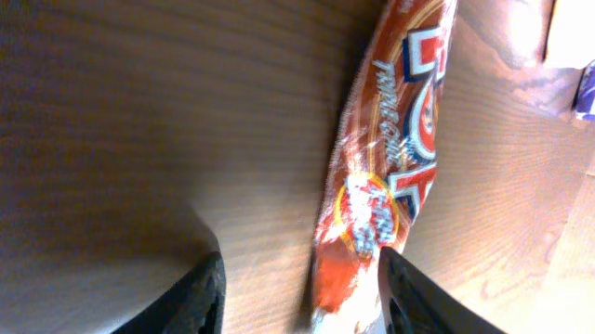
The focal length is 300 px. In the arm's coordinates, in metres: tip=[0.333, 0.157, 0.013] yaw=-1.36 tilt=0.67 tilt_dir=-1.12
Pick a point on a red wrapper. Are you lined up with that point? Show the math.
Red wrapper: pixel (383, 159)
Spot straight below the gripper: (258, 246)
Gap right in the image ≈ 0.041 m
Gap up in the image ≈ 0.032 m
Image right, in the arm's axes = (cos(yaw), sin(yaw)) = (cos(-1.36), sin(-1.36)) = (0.209, -0.978)
Image up, in the arm's axes = (-sin(yaw), cos(yaw)) = (0.978, 0.209)
Move = gap right · image right + gap up · image up = 0.041 · (0.209, -0.978) + 0.032 · (0.978, 0.209) = (0.040, -0.033) m
Target = tip + move = (0.333, 0.157) + (0.040, -0.033) = (0.373, 0.124) m
Length of the move = √(0.040² + (-0.033)²) = 0.052 m
Lined up (within 0.02 m)? 0.052 ≥ 0.02, so no
